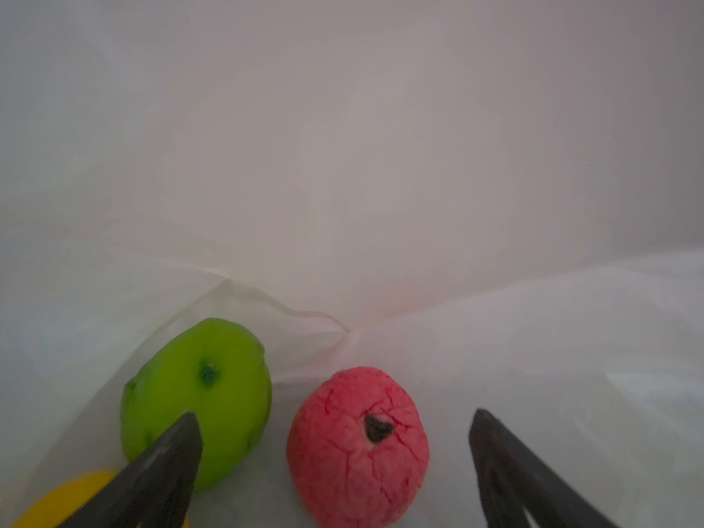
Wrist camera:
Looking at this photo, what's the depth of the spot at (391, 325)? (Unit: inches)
About 9.8 in from the camera.
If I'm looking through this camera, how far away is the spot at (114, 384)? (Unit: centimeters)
Estimated at 18.2 cm.
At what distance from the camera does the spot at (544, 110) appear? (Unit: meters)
Close to 0.384 m.
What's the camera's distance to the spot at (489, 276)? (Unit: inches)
12.5 in or so.
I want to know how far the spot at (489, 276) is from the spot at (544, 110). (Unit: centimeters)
Around 22.6 cm, point to point.
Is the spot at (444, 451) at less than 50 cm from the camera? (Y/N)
Y
